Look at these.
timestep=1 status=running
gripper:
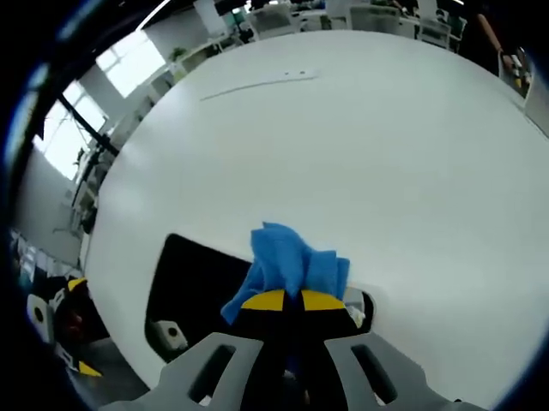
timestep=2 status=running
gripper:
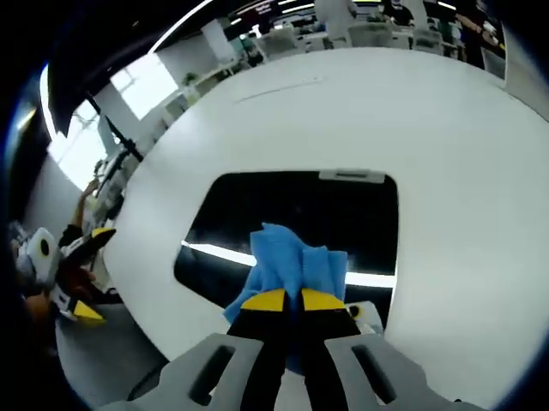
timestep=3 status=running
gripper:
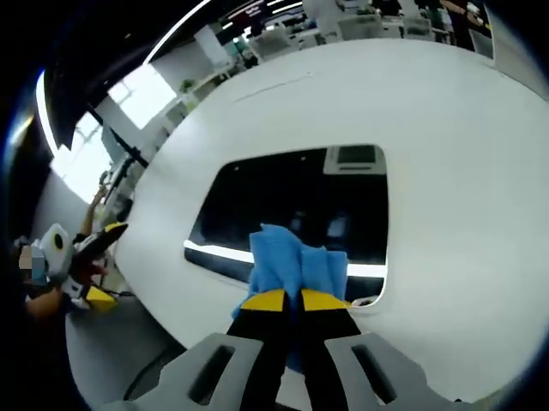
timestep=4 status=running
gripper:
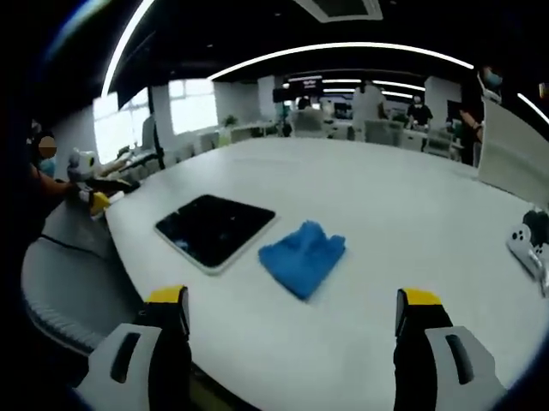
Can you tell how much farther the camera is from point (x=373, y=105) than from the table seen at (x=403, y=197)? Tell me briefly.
Just about 59.7 inches.

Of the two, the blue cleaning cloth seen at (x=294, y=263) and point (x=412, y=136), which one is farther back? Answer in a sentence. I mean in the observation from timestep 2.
Point (x=412, y=136) lies farther out.

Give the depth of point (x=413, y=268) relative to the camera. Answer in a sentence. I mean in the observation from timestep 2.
The camera is 4.3 inches from point (x=413, y=268).

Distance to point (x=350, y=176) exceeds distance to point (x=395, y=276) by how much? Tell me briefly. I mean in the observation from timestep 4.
by 11.5 inches

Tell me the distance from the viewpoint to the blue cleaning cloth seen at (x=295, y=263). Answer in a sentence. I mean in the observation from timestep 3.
The blue cleaning cloth seen at (x=295, y=263) sits about 4.5 inches away.

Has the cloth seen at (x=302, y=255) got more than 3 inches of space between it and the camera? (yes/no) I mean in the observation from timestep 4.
Yes

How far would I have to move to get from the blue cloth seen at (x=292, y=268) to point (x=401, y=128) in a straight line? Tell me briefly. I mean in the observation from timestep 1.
~8.1 inches

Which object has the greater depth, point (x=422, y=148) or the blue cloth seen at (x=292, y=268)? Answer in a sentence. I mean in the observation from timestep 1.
My answer is point (x=422, y=148).

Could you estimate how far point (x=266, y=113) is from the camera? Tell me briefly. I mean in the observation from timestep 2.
Depth: 13.1 inches.

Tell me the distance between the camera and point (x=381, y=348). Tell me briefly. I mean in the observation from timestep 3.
1.8 inches.

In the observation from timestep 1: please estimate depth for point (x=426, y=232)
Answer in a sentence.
Its depth is about 4.8 inches.

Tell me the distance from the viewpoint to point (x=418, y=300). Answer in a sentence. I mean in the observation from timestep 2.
Its depth is about 3.8 inches.

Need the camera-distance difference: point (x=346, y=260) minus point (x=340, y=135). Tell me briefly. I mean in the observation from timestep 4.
-91.0 inches, approximately.

